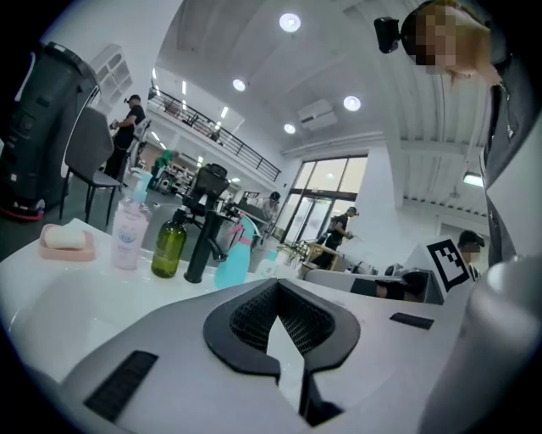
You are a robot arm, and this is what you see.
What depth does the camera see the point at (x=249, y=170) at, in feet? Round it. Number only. 19
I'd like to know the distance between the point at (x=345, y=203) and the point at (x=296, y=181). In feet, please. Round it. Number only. 9
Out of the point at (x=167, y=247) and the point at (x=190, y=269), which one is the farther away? point at (x=190, y=269)
